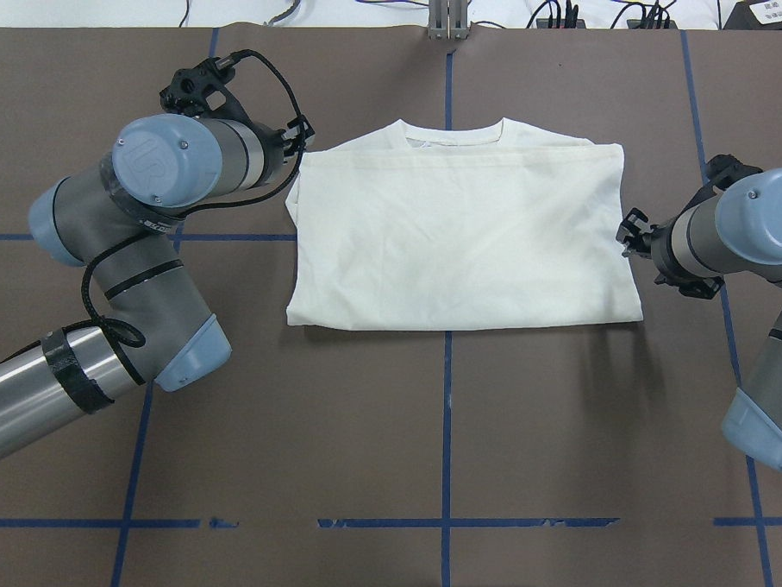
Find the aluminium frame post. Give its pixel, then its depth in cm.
(447, 19), 99.3 cm
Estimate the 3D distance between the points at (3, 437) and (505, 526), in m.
0.53
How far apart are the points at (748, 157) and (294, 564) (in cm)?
88.6
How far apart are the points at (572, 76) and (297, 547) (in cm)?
83.6
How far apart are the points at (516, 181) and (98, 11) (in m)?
0.93
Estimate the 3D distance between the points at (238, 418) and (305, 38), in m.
0.65
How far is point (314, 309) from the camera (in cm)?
81.5
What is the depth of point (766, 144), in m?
0.97
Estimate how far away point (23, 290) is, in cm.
86.0
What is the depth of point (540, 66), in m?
1.02
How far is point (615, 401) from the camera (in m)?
0.82
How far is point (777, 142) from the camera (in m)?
0.97
